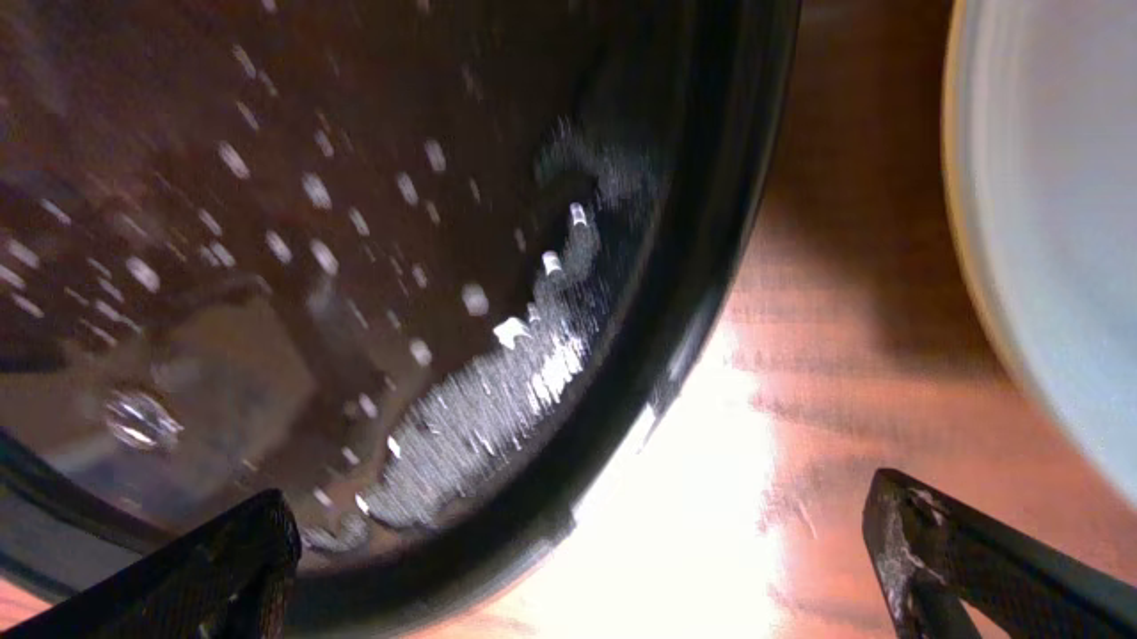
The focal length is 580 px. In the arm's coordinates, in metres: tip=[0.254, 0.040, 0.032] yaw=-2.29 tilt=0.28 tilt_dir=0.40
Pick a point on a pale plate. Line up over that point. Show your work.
Pale plate: at (1066, 213)
Spot straight below the gripper: (602, 430)
Error right in the image ~ 0.077 m
Error up in the image ~ 0.050 m
Image right, in the arm's axes = (cos(yaw), sin(yaw)) = (cos(-2.29), sin(-2.29)) = (-0.659, -0.752)
Image up, in the arm's axes = (-sin(yaw), cos(yaw)) = (0.752, -0.659)
Move = error right * image right + error up * image up = 0.077 * (-0.659, -0.752) + 0.050 * (0.752, -0.659) = (-0.013, -0.091) m
Goal = tip + move = (0.254, 0.040) + (-0.013, -0.091) = (0.241, -0.051) m
Distance to move = sqrt((-0.013)**2 + (-0.091)**2) = 0.092 m
Already lined up (within 0.02 m)? 0.092 >= 0.02, so no
